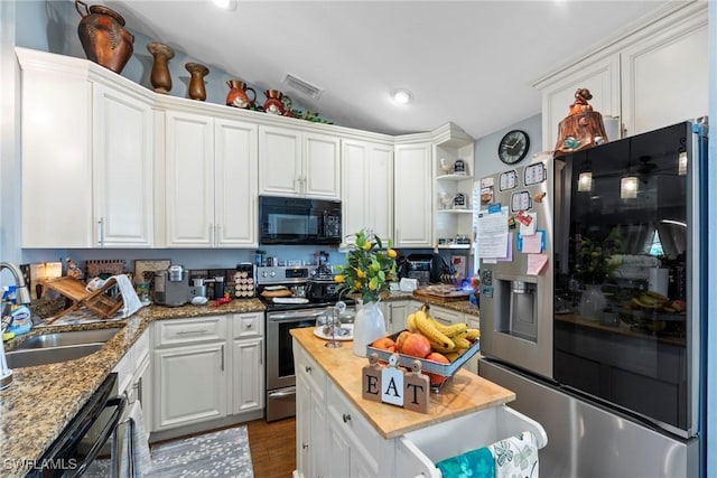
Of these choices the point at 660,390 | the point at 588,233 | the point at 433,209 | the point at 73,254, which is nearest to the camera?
the point at 660,390

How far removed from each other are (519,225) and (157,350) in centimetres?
246

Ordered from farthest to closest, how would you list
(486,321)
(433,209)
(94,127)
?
(433,209), (94,127), (486,321)

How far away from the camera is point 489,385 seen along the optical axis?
1.17 meters

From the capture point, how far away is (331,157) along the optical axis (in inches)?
125

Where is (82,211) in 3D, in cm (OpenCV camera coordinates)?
(-178, -18, 208)

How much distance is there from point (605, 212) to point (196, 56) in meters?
3.37

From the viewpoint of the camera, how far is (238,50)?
276 cm

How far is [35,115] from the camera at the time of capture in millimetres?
1992

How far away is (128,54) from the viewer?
2.39m

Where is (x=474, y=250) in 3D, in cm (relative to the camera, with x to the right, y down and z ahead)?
(117, 11, 326)

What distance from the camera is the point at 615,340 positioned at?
46.7 inches

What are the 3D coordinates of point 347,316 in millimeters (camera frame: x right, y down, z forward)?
(-63, 459, 1919)

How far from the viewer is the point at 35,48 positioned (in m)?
2.21

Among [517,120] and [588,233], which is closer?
[588,233]

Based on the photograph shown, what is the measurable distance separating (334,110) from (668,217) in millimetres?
2971

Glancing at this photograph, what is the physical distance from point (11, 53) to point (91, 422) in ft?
7.14

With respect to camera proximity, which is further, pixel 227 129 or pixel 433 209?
pixel 433 209

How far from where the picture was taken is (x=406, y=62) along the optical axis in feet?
8.06

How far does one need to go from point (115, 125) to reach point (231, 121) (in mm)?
830

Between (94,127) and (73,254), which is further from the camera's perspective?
(73,254)

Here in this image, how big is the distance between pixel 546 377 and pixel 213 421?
2346mm

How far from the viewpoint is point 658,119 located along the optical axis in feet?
5.06
